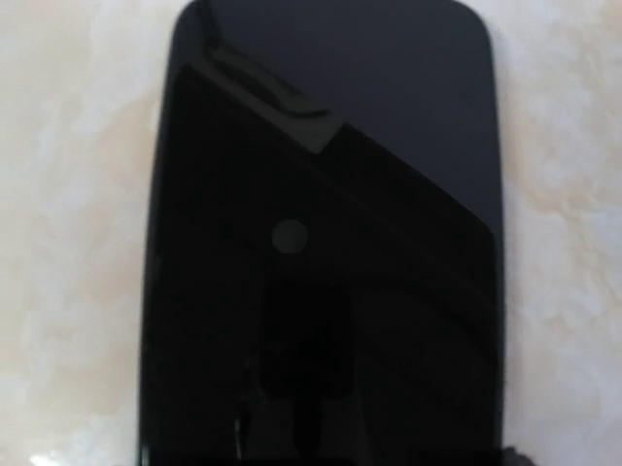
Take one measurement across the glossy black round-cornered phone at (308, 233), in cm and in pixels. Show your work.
Physical span ≈ 7.2 cm
Edges: (148, 233), (502, 233)
Apparent span = 502 − 148 = 354 px
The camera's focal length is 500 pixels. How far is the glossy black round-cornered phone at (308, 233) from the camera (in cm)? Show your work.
Distance = focal length × physical span ÷ apparent span = 500 × 7.2 ÷ 354 = 10.2 cm
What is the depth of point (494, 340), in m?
0.09
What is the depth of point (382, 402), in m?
0.09
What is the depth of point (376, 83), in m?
0.10
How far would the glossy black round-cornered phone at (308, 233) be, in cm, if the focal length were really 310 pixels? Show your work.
Distance = focal length × physical span ÷ apparent span = 310 × 7.2 ÷ 354 = 6.3 cm
